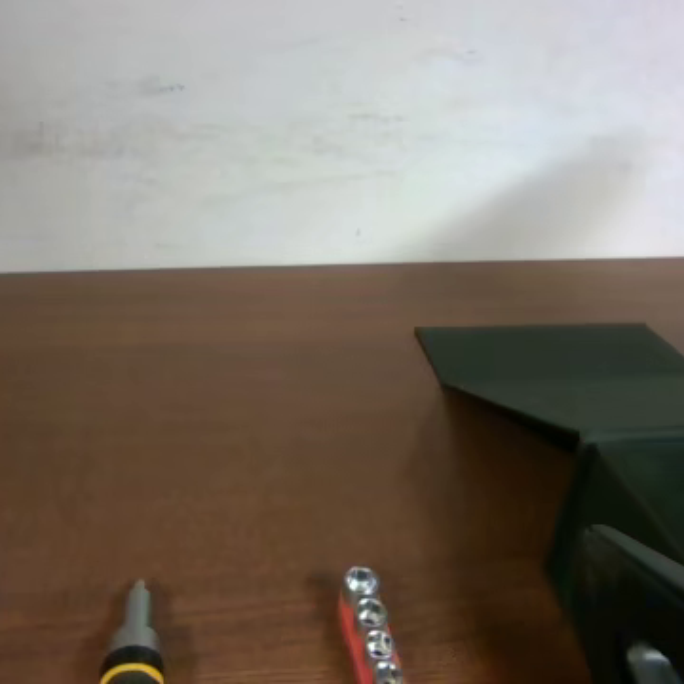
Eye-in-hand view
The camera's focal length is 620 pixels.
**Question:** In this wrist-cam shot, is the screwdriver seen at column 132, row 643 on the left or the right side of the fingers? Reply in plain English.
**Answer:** Horizontally, the screwdriver seen at column 132, row 643 is offset from the gripper to the left.

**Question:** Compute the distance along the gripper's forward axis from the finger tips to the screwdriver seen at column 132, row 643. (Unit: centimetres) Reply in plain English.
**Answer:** Measured along the approach axis, the fingertips are short of the screwdriver seen at column 132, row 643 by 9.7 cm.

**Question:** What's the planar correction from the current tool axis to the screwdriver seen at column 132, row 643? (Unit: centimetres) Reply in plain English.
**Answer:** The in-plane displacement from the gripper axis to the screwdriver seen at column 132, row 643 amounts to 6.0 cm to the left and 14.4 cm down.

